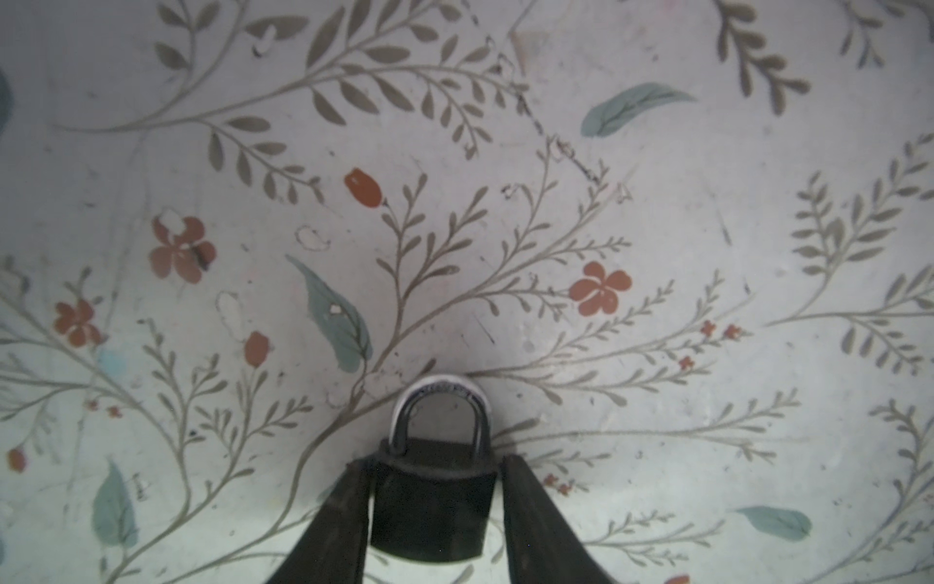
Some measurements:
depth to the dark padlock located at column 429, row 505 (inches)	3.3
